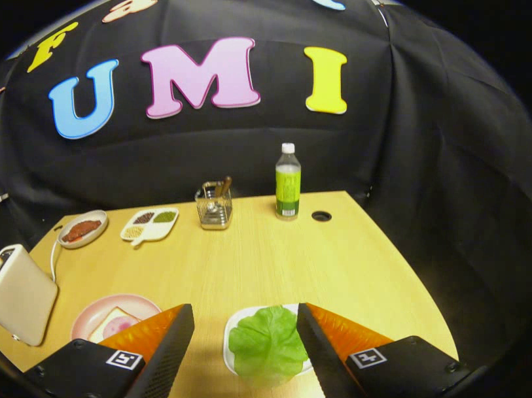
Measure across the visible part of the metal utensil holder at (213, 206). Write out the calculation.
Physical size: about 9.0 cm
Edges: (196, 205), (231, 205)
Size in the image = 231 - 196 = 35 px
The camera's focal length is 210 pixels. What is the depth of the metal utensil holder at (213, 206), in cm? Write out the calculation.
Depth = focal length * physical size / size in the image = 210 * 9.0 / 35 = 54.0 cm
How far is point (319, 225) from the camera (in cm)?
54.4
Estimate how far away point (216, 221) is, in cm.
54.6
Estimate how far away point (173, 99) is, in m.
0.540
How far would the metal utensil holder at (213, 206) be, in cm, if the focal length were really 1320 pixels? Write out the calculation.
Depth = focal length * physical size / size in the image = 1320 * 9.0 / 35 = 339.4 cm
